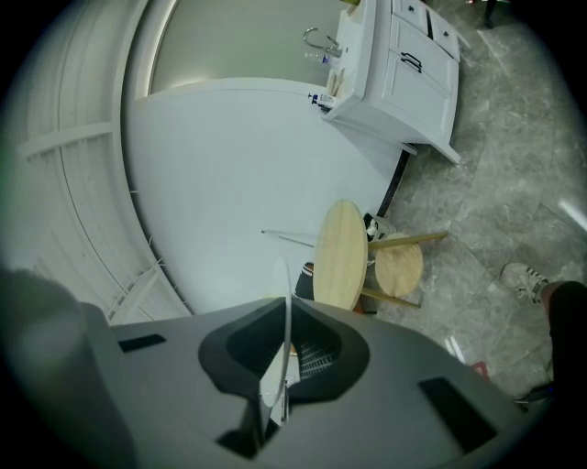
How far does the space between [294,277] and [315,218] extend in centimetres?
82.2

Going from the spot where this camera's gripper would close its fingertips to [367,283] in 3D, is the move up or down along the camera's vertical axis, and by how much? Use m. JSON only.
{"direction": "down", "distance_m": 0.481}

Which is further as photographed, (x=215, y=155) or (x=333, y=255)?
(x=215, y=155)

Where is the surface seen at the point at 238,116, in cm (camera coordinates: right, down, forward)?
(-37.0, -79.9, 76.5)

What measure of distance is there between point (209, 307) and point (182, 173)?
2.421 m

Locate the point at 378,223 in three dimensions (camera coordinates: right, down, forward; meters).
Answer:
(0.700, -0.063, 1.024)

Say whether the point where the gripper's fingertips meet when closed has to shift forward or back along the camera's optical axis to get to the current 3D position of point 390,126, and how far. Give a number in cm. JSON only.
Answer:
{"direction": "forward", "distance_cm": 44.9}

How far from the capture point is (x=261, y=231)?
4.204 feet

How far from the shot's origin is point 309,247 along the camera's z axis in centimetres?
138.7

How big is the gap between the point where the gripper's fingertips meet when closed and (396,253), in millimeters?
850

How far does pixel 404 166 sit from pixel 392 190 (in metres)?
0.239

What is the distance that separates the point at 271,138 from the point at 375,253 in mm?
1374

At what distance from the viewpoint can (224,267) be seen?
1.569 m

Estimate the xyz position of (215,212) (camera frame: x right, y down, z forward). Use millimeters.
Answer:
(-706, -181, 1171)

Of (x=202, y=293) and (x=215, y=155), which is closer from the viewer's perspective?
(x=215, y=155)

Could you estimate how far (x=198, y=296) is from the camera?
2028 mm

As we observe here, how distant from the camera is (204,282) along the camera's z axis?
1.786m

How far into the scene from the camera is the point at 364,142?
85.4cm

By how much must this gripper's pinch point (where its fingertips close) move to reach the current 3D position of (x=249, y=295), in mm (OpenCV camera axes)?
(-631, 888, 1789)

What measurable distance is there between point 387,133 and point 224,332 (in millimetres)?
1154

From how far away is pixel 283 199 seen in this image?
43.63 inches

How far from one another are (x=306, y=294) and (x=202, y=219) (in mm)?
1480

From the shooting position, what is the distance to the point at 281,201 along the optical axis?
111.9 cm

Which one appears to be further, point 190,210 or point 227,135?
point 190,210

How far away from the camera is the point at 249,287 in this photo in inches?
70.07

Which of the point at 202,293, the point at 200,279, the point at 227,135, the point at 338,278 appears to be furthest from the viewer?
the point at 202,293

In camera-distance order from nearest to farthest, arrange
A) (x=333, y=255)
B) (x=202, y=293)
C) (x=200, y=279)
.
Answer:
(x=333, y=255) → (x=200, y=279) → (x=202, y=293)
